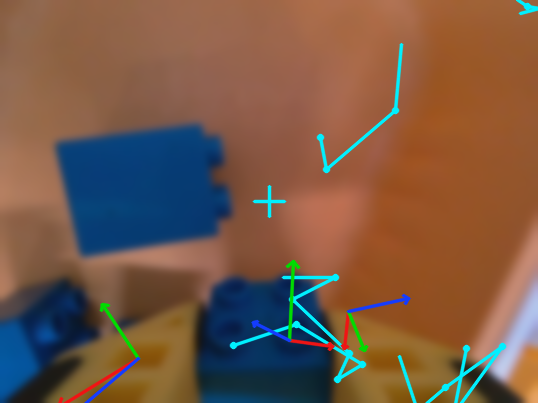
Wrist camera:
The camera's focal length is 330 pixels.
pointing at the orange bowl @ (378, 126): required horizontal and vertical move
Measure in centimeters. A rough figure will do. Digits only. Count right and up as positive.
4, 4
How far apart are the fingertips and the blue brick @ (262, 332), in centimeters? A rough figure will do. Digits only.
1
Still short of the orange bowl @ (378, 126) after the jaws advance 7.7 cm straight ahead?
no
